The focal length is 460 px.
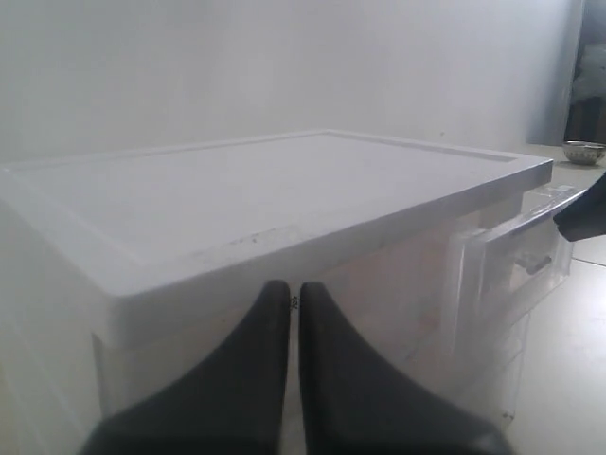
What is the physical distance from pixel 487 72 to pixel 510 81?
0.269 m

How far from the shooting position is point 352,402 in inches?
2.50

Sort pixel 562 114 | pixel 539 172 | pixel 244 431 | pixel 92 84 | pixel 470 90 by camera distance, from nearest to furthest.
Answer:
pixel 244 431, pixel 539 172, pixel 92 84, pixel 470 90, pixel 562 114

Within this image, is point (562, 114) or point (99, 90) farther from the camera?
point (562, 114)

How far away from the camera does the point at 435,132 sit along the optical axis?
4.336 feet

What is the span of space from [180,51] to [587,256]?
0.740 meters

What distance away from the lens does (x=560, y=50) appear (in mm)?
2211

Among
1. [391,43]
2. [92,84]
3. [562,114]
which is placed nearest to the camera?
[92,84]

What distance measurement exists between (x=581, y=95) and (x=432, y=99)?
1.972 meters

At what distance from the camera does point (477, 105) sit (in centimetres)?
153.3

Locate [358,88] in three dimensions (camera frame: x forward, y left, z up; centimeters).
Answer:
(97.0, -11.9, 24.5)

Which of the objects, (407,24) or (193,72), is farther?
(407,24)

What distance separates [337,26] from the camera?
2.883ft

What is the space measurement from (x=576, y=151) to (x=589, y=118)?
119.0 cm

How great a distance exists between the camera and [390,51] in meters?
1.044

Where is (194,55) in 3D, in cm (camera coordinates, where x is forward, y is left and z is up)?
(65.5, 14.9, 21.1)

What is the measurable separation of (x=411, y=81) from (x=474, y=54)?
0.426 meters

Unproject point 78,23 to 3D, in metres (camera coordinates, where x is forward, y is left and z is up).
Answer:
(0.533, 0.253, 0.207)

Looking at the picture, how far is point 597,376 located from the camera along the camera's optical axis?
0.490 m

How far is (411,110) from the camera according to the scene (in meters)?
1.180

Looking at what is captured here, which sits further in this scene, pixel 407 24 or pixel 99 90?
pixel 407 24

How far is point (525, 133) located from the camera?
203.8 centimetres

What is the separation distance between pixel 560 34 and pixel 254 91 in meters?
1.986
